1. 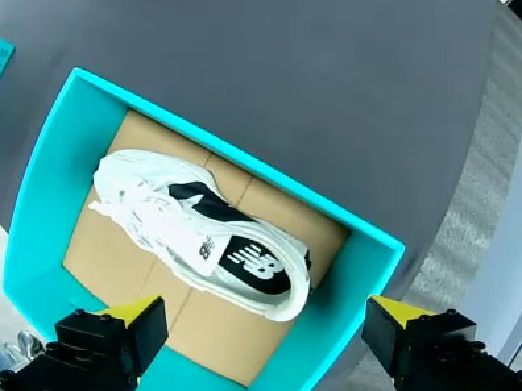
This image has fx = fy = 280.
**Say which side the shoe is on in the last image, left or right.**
Left.

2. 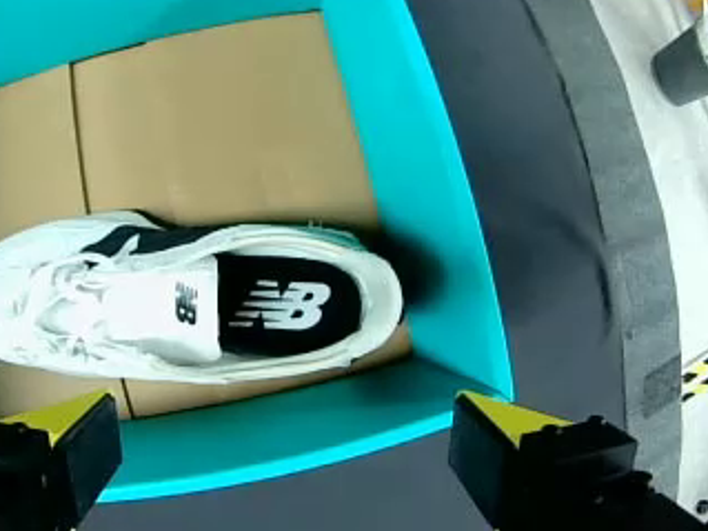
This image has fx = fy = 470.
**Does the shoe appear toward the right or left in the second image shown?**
Left.

